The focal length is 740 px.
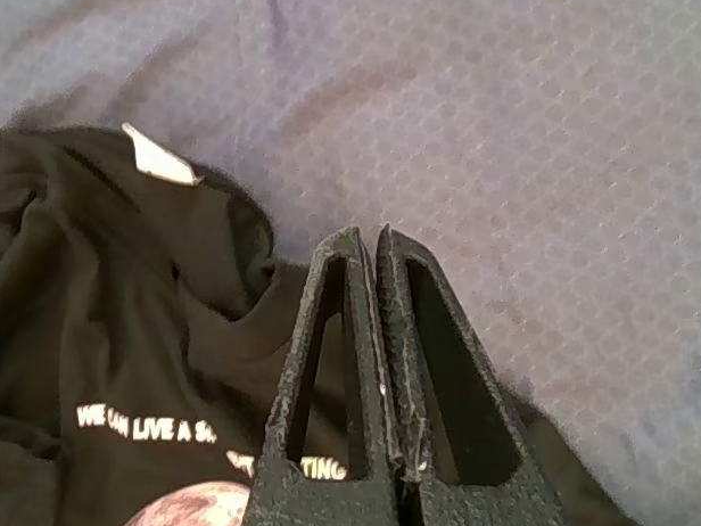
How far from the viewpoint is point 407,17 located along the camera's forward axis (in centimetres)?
29.1

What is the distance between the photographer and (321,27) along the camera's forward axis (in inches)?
11.79

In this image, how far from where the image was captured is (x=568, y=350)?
279mm

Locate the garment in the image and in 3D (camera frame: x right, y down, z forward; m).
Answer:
[35, 358], at (-0.140, 0.042, 0.317)

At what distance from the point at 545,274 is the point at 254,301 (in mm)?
111

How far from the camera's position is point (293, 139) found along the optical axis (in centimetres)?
30.4

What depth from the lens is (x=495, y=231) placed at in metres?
0.285

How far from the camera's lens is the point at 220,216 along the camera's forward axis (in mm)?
272

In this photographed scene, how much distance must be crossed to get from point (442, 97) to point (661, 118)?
8.0cm

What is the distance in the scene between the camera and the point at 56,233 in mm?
305

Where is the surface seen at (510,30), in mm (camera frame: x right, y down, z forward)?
(61, -89, 281)

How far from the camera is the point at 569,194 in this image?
27.8cm

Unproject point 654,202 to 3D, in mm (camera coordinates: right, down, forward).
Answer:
(110, -22, 271)

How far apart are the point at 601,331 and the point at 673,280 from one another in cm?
3.1
